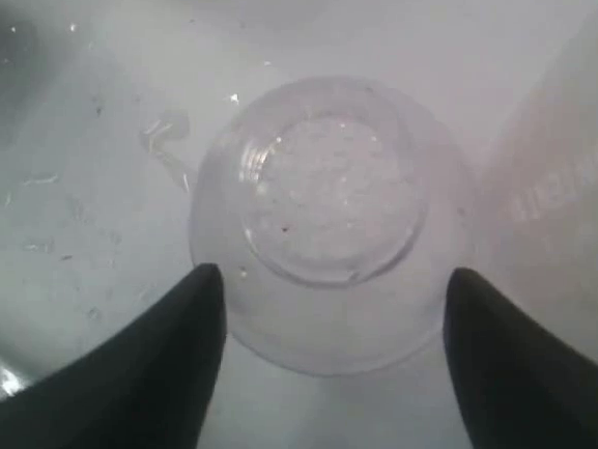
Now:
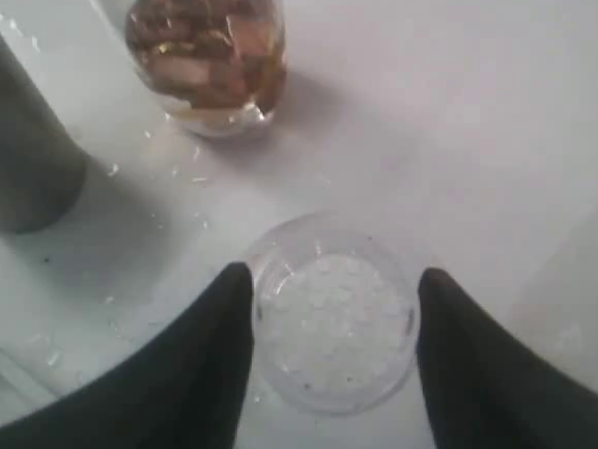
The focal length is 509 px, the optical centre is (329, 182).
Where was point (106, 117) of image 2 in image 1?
out of view
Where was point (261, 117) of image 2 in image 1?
out of view
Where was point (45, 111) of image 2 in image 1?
out of view
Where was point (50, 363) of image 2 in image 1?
out of view
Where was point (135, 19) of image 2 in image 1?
out of view
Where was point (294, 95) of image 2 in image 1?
out of view
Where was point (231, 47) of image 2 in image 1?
out of view
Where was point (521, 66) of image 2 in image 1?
out of view
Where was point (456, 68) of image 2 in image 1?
out of view
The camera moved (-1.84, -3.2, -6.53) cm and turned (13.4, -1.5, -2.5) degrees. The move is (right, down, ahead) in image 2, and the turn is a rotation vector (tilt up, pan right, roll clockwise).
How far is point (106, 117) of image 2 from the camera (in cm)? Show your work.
Same point in image 1: out of view, so can't triangulate
Estimated depth ≈ 29.7 cm
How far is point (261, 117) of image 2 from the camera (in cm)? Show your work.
Same point in image 1: out of view, so can't triangulate
Estimated depth ≈ 28.1 cm
